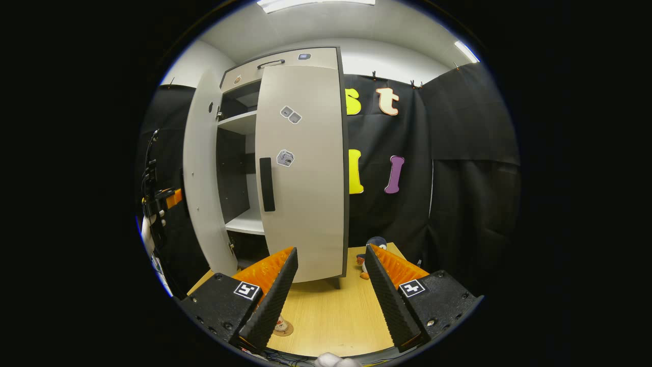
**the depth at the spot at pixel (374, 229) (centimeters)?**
110.5 cm.

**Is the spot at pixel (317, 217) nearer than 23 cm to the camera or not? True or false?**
False.

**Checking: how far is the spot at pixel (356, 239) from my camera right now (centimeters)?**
110.9 cm.

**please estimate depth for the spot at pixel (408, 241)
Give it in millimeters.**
1131 mm.

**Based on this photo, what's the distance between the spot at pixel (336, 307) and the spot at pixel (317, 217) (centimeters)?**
40.0 cm.

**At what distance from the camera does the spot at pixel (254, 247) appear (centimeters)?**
64.3 cm.

